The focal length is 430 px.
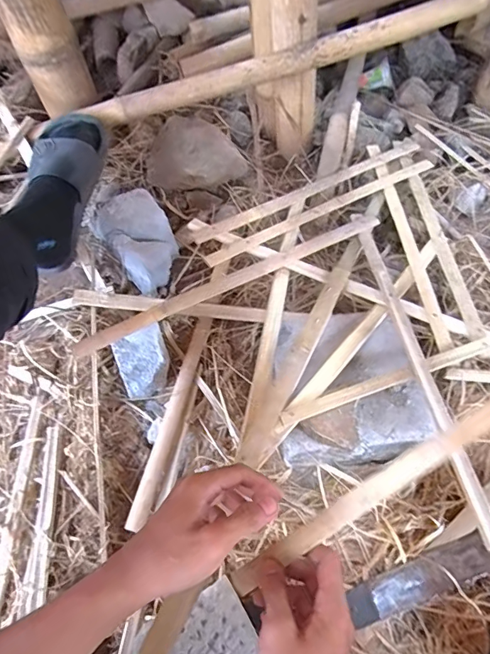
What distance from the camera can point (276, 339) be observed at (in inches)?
23.41

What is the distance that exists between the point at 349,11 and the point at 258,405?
102.2cm

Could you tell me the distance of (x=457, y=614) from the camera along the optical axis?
0.467 meters

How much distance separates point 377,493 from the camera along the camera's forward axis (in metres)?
0.366

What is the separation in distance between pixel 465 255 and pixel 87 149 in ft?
2.190

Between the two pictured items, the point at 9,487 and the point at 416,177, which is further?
the point at 416,177

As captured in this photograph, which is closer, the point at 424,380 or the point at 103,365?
the point at 424,380

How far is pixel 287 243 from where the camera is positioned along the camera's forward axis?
0.709 metres

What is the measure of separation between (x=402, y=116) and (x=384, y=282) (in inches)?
22.47

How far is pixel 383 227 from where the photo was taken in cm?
80.0

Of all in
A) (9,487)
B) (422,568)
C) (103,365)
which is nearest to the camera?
(422,568)

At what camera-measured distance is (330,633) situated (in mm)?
332

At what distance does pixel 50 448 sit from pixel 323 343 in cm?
41.5

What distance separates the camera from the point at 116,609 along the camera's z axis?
0.315m

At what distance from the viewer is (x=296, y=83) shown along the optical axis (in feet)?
2.721

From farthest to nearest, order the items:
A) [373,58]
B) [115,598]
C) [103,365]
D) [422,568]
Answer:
[373,58], [103,365], [422,568], [115,598]

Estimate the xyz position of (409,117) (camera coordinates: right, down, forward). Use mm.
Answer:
(380, -483, 998)

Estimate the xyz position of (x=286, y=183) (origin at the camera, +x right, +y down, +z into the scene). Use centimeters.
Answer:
(8.7, -29.8, 90.4)

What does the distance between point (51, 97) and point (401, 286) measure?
75.3 centimetres

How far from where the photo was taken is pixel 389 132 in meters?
0.956

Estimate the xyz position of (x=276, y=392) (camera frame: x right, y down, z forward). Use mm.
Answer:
(39, 81, 537)

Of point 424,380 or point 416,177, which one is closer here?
point 424,380

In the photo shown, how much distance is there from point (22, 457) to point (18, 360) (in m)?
0.158
